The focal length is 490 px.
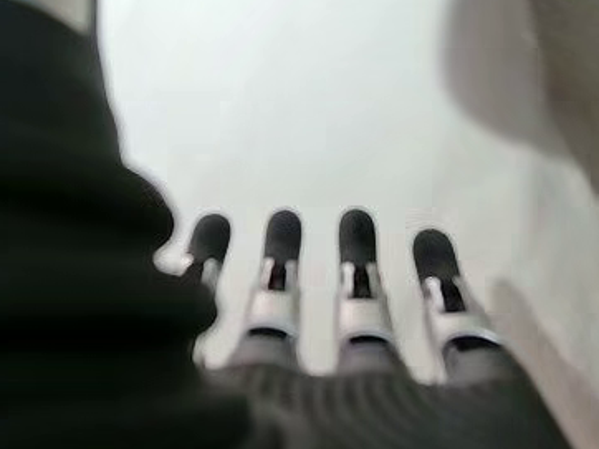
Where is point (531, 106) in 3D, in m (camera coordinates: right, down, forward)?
(0.157, -0.080, 0.338)

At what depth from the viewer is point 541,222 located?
334 millimetres

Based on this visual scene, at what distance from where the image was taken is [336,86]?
0.385 m

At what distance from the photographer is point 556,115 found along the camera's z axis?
1.136 feet

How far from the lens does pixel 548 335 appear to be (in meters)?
0.339

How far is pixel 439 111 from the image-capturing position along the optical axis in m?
0.343

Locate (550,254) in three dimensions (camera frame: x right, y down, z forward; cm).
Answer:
(16.5, 1.9, 33.6)

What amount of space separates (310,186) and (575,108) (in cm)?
19.4

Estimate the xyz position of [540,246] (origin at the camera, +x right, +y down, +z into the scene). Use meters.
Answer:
(0.158, 0.014, 0.335)

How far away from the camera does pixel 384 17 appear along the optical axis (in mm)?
370

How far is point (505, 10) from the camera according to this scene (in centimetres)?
34.3

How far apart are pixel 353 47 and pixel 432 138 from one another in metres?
0.102

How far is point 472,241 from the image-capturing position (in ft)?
1.097

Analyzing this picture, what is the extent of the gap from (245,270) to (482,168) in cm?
19.8

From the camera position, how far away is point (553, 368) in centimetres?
34.2

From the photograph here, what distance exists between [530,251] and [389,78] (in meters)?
0.153

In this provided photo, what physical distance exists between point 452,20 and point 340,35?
90mm
